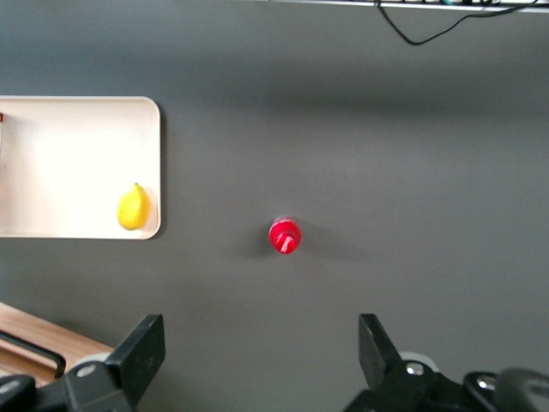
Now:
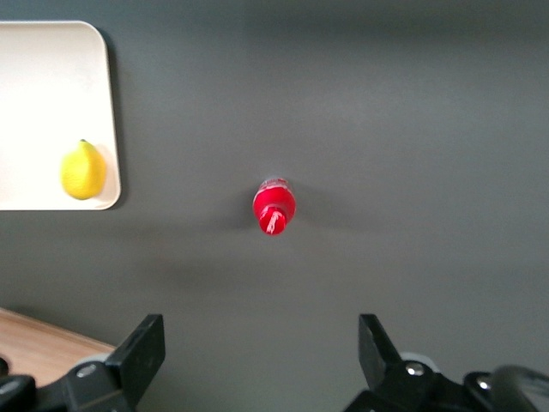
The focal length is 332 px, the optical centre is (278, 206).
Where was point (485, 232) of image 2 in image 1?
[454, 263]
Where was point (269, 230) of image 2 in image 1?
[283, 250]
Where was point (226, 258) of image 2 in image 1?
[243, 281]
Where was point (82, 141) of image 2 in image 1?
[136, 184]
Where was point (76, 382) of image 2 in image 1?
on the gripper
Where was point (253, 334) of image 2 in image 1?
[263, 349]
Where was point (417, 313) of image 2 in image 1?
[401, 332]
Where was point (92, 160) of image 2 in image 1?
[142, 199]
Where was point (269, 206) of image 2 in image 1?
[283, 233]
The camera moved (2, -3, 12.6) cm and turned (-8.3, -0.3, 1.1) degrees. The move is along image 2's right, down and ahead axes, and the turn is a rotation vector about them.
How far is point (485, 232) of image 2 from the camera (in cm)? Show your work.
In image 1: (454, 263)
Lens distortion: small
With the camera's turn undone = (454, 263) rotated by (8.3, 0.3, -1.1) degrees = (454, 211)
Disparity in x = 454 - 485 = -31 px
Pixels from centre = 454 - 278 = 176 px
Depth = (focal length * move right - pixels from centre * move ahead) / disparity = (332 * 2 - 176 * 12.6) / (-31) = (664 - 2217.6) / (-31) = -1553.6 / (-31) = 50.1 cm
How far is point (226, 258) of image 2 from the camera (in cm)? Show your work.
In image 1: (243, 281)
Lens distortion: small
With the camera's turn undone = (243, 281) rotated by (8.3, 0.3, -1.1) degrees = (246, 232)
Disparity in y = 232 - 258 = -26 px
Pixels from centre = 232 - 206 = 26 px
Depth = (focal length * move down - pixels from centre * move ahead) / disparity = (332 * (-3) - 26 * 12.6) / (-26) = (-996 - 327.6) / (-26) = -1323.6 / (-26) = 50.9 cm
